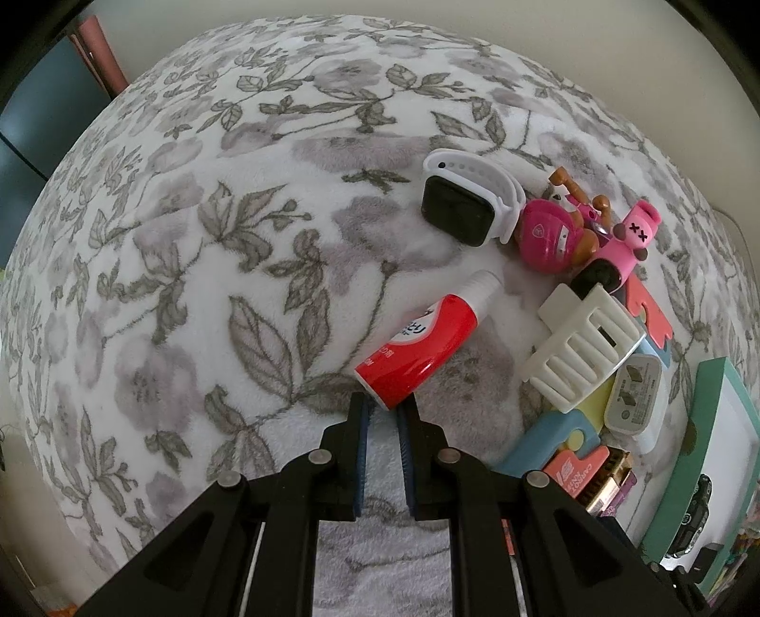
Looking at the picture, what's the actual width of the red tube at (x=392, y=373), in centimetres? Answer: Roughly 1.9 cm
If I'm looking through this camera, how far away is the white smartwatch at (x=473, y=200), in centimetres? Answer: Roughly 11.7 cm
